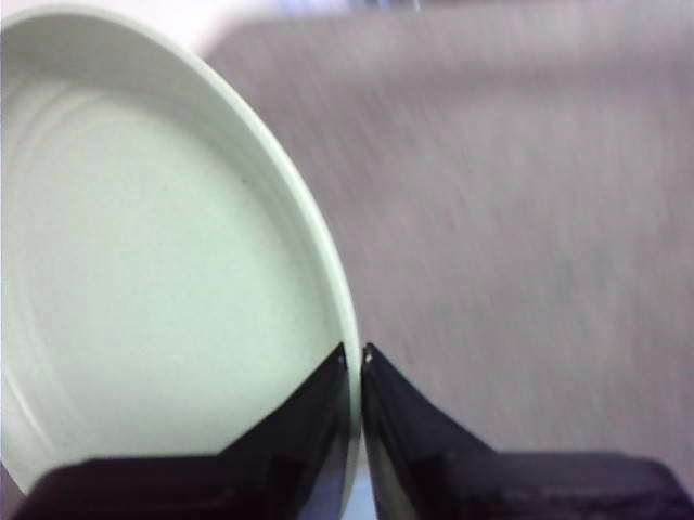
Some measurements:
(1) Given the spot at (312, 40) and the spot at (585, 212), return the one farther from the camera.
Solution: the spot at (312, 40)
(2) How far into the scene is the spot at (312, 220), counting from the camera?
Solution: approximately 5 in
(3) Which is the more faraway one, the spot at (591, 86) or the spot at (554, 377)?
Solution: the spot at (591, 86)
(4) Tell me how far into the scene the spot at (654, 441) sits, measured from the camera.
Solution: approximately 14 in
